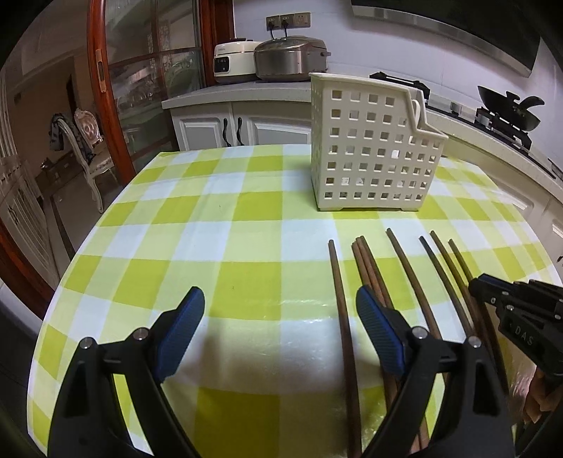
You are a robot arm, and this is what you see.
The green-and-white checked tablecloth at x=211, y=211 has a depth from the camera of 25.6 cm.
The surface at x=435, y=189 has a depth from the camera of 28.6 cm.
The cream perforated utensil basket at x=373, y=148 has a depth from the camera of 18.8 cm.
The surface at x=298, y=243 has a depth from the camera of 21.3 cm.
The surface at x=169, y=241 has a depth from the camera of 22.2 cm.
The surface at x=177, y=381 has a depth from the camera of 11.7 cm.
